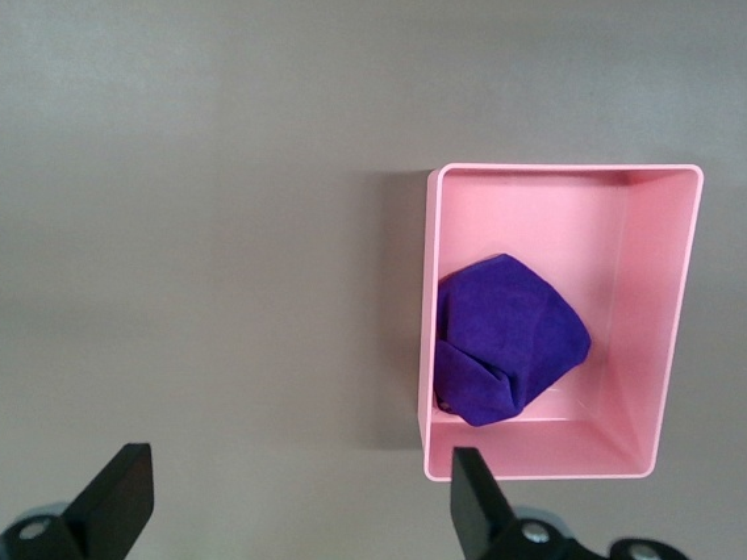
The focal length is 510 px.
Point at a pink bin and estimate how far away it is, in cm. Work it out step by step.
Location: (605, 232)
Endpoints: (558, 477), (561, 166)
Apparent span = sqrt((561 - 558)^2 + (477 - 166)^2) = 311 px
Actual span: about 33.2 cm
Depth = focal length * actual span / apparent span = 510 * 33.2 / 311 = 54.4 cm
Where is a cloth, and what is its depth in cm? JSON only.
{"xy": [512, 335], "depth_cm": 55.5}
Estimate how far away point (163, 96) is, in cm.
52.5
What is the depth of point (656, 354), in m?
0.520
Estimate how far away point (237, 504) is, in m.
0.644
